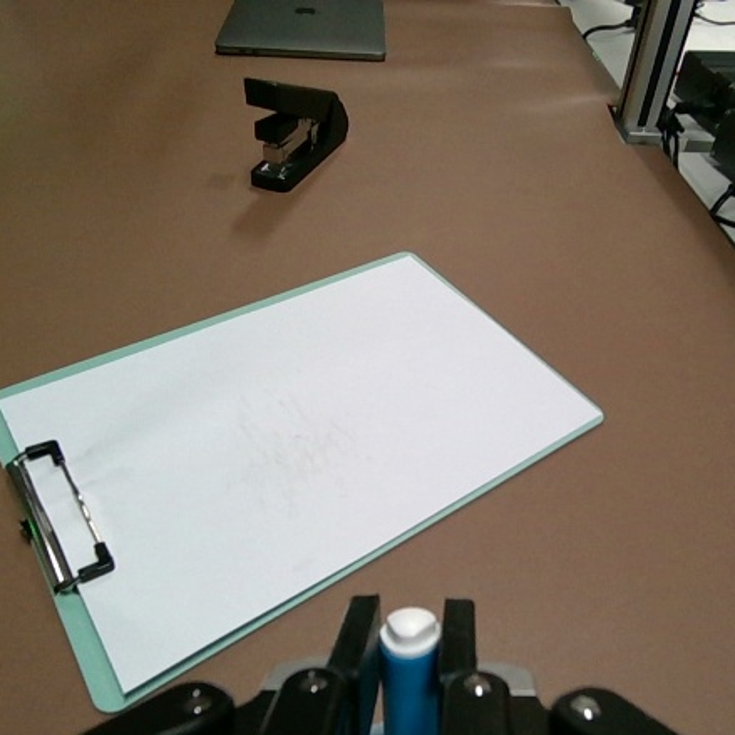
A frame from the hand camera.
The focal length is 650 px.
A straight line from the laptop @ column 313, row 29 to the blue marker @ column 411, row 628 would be 92.6 cm long.
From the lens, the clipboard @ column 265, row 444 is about 37.1 cm away.
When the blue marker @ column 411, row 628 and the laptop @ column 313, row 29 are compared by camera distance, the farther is the laptop.
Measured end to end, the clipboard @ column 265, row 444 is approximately 31.0 cm.
